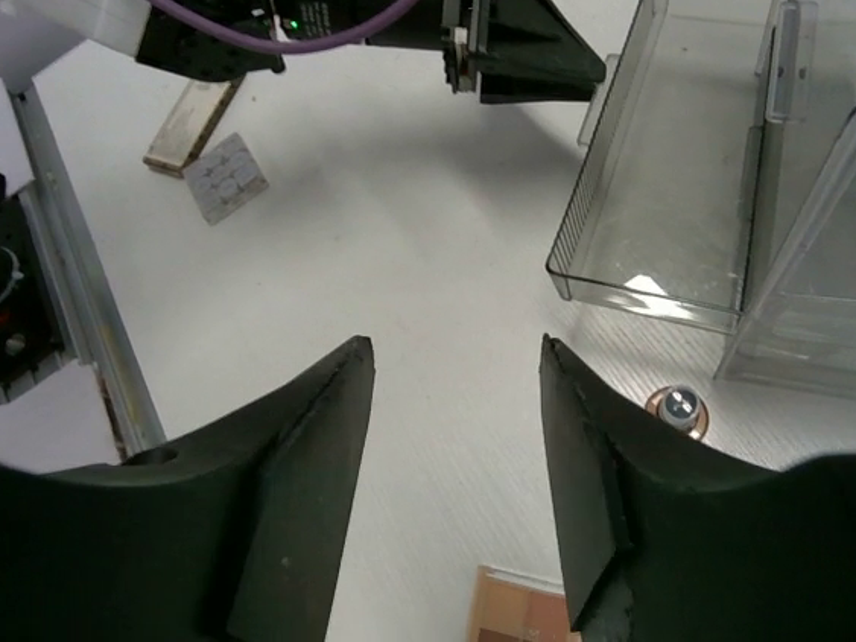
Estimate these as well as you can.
### Please report the distance between the lens and the eyeshadow palette at (519, 607). I need it in cm. Reply in plain English.
The distance between the camera and the eyeshadow palette at (519, 607) comes out to 37.0 centimeters.

### How far do I need to slide sideways to line up with the eyeshadow palette at (519, 607), in cm? Reply in plain English.
The horizontal offset in the image from the tool tip to the eyeshadow palette at (519, 607) is 3.0 centimeters right.

